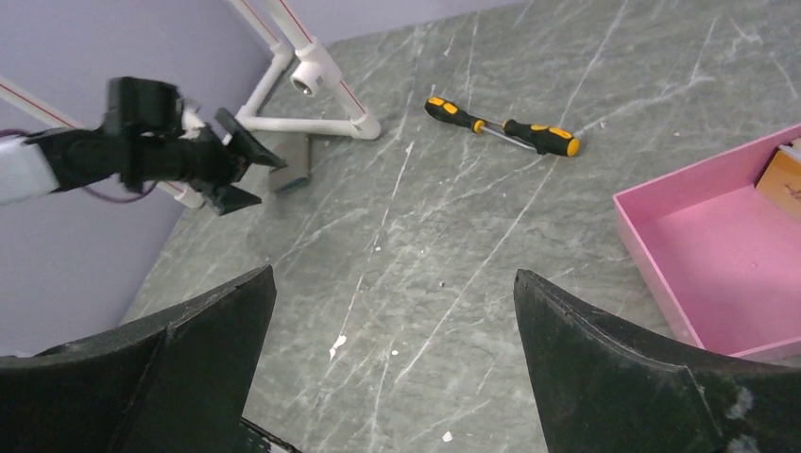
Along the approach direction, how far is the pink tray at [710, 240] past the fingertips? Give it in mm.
147
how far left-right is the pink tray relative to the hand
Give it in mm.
right 281
